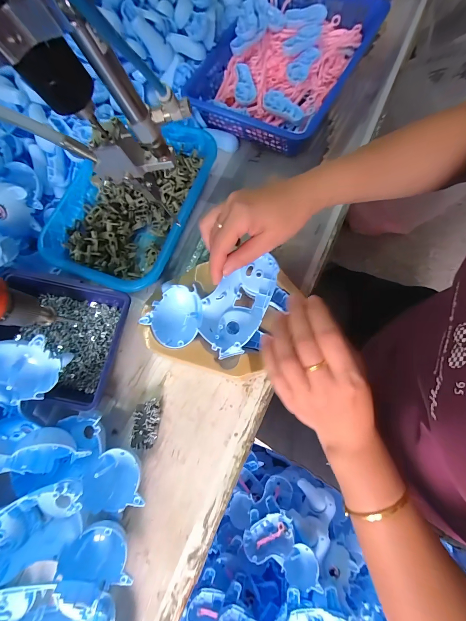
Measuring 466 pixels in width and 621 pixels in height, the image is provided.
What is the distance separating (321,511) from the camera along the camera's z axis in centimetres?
55.1

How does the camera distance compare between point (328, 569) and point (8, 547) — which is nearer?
point (8, 547)

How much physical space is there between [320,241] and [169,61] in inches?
14.89

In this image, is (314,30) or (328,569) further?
(328,569)

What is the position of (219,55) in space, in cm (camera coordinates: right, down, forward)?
(-2.2, -41.7, 43.1)

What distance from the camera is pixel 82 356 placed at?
34.9 centimetres

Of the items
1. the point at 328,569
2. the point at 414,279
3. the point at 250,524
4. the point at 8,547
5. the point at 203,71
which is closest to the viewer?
the point at 8,547

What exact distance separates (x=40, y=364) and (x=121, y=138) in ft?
0.836

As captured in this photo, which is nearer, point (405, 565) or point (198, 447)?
point (405, 565)

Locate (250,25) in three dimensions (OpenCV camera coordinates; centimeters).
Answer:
(2.7, -43.9, 40.5)

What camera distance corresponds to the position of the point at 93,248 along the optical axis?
370mm

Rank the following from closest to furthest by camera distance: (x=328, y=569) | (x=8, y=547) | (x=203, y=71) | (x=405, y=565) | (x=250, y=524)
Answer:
(x=405, y=565), (x=8, y=547), (x=203, y=71), (x=328, y=569), (x=250, y=524)

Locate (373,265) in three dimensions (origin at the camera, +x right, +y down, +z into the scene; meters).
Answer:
(0.580, -0.187, 1.086)

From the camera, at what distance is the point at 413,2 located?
18.98 inches

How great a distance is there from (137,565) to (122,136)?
0.414 m

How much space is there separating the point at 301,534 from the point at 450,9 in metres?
1.473

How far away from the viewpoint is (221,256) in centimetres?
26.6

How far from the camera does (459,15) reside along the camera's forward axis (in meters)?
0.807

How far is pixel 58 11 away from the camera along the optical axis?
3.86 inches

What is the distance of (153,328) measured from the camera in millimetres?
311

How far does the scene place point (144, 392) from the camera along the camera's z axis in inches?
13.67

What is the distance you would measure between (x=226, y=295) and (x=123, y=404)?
0.657 ft

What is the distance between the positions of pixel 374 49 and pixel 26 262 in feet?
2.194
